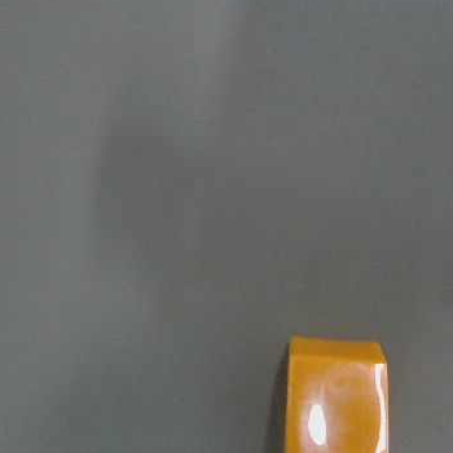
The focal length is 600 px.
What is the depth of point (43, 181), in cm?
18.8
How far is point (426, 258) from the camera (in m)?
0.184
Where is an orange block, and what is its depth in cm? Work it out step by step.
Pixel: (337, 387)
Endpoints: (286, 412), (387, 412)
Apparent size = 387 − 286 = 101 px
True size ≈ 2.8 cm
Depth = focal length × true size / apparent size = 600 × 2.8 / 101 = 16.6 cm
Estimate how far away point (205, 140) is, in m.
0.183
